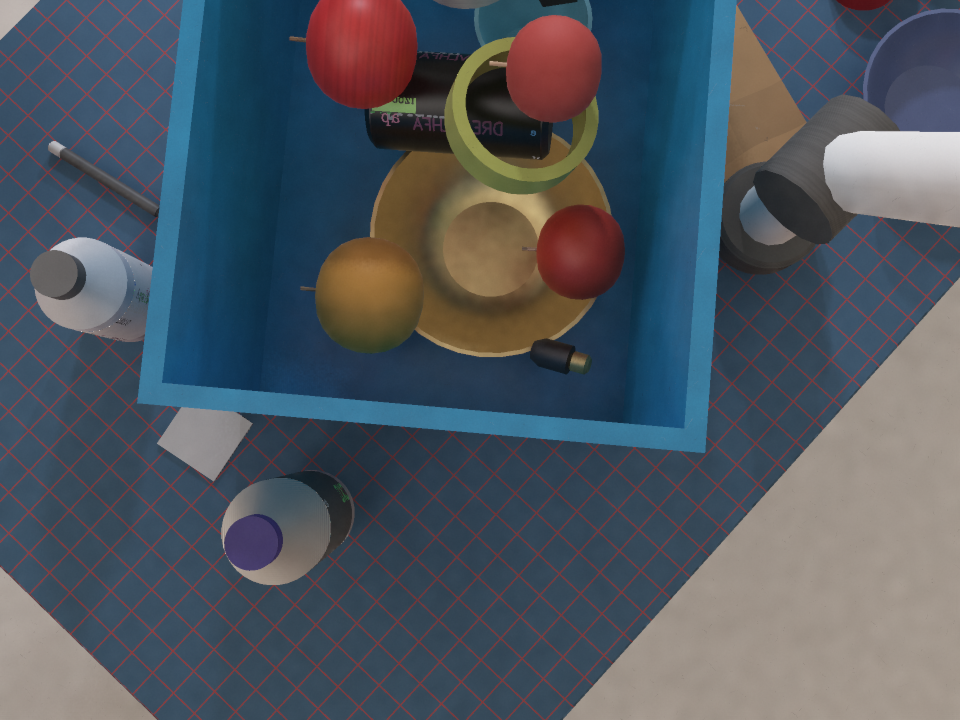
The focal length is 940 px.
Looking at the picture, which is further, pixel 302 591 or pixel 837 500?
pixel 837 500

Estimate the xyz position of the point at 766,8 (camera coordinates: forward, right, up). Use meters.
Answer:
(0.736, 0.225, 0.277)

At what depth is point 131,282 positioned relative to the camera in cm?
63.6

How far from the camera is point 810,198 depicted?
0.543m

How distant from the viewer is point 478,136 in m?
0.614

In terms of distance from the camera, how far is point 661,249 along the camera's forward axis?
1.989 feet

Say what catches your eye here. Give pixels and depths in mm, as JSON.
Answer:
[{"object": "pen", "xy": [104, 178], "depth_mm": 717}]

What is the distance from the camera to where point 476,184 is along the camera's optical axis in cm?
71.4

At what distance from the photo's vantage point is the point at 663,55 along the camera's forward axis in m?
0.666

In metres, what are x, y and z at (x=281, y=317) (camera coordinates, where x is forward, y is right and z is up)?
(0.715, -0.152, 0.032)

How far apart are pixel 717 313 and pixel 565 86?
0.263m

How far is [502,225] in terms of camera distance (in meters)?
0.716

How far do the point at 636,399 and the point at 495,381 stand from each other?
0.114 m

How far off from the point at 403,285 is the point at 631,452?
9.15 inches

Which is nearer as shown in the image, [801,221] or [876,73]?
[801,221]

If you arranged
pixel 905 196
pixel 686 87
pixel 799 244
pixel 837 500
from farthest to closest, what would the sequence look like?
1. pixel 837 500
2. pixel 799 244
3. pixel 686 87
4. pixel 905 196

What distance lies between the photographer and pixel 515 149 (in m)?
0.620

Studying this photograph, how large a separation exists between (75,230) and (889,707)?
4.090ft
